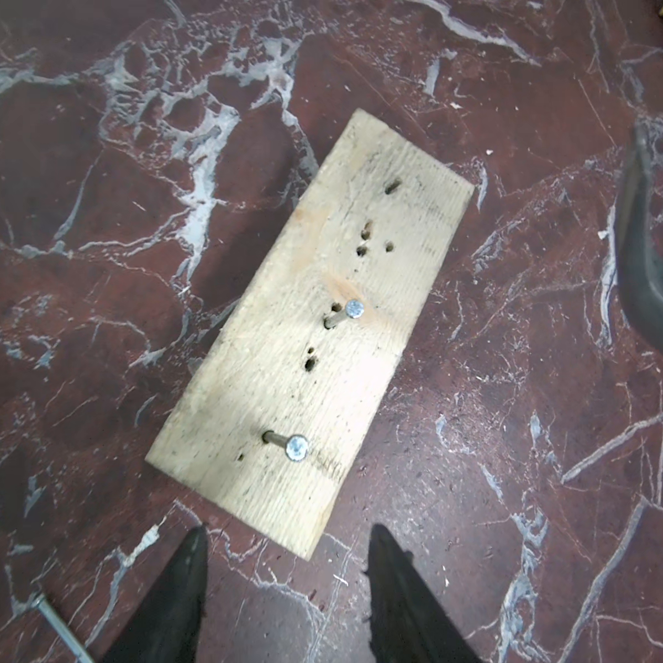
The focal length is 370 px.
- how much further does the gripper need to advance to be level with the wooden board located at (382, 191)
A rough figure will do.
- roughly 15 cm
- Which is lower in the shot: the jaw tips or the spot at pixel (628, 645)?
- the spot at pixel (628, 645)
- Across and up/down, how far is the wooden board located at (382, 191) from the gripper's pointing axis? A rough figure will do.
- right by 5 cm; up by 6 cm
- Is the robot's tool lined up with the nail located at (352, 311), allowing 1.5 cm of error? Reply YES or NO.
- NO
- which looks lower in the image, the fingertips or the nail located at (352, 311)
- the fingertips
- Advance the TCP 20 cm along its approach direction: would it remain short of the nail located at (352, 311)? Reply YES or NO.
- NO
